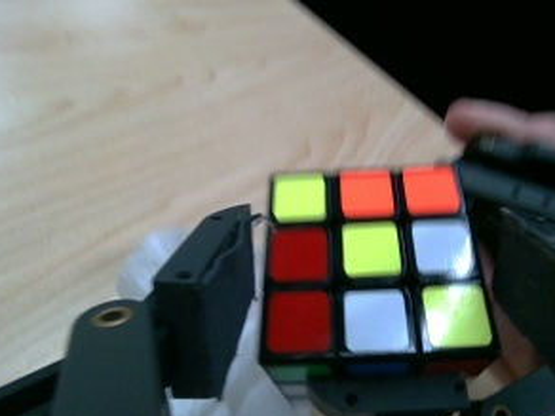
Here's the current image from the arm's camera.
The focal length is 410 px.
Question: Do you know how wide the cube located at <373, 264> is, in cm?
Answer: 5.4cm.

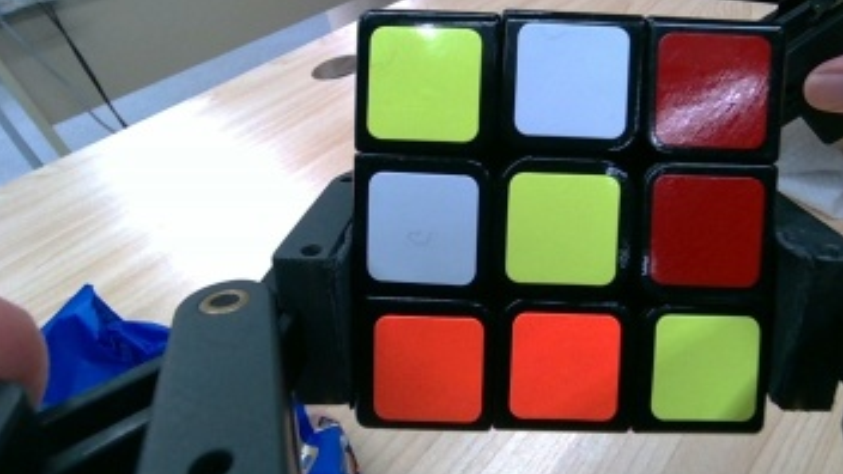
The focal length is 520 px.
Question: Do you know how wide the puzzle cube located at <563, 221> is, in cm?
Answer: 6.0cm.

